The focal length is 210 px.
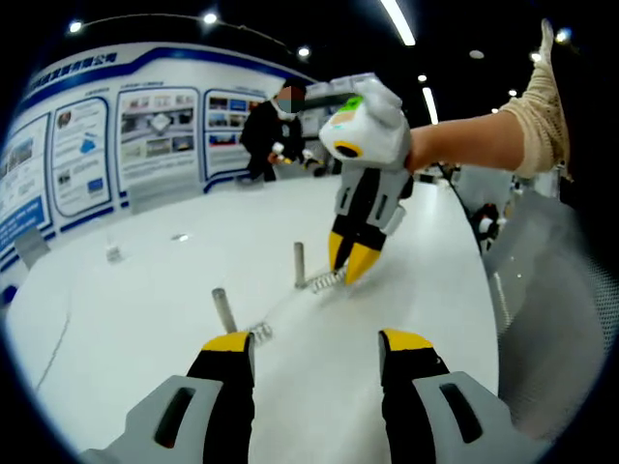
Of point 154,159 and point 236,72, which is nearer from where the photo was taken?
point 154,159

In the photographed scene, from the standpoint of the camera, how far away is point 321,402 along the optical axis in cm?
11.2

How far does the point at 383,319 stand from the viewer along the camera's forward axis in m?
0.19

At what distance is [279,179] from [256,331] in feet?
4.60

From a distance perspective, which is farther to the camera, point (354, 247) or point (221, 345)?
point (354, 247)

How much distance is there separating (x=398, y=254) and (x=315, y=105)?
3.03m

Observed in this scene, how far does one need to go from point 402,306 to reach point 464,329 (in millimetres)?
79

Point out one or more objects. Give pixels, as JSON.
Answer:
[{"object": "person", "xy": [266, 130]}]

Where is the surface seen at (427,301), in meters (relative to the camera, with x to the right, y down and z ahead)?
(0.137, 0.076, 0.209)

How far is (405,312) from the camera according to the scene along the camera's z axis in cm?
19.7

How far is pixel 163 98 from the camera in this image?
4.267 feet

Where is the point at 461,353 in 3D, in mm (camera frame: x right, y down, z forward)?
(139, 108, 131)

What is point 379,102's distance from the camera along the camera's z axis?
0.14 meters

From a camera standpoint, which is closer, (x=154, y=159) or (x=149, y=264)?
(x=149, y=264)

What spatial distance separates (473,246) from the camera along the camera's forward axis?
344 millimetres

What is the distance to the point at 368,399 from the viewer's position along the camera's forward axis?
11.1 centimetres

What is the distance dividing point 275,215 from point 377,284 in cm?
38.4

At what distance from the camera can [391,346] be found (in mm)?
84
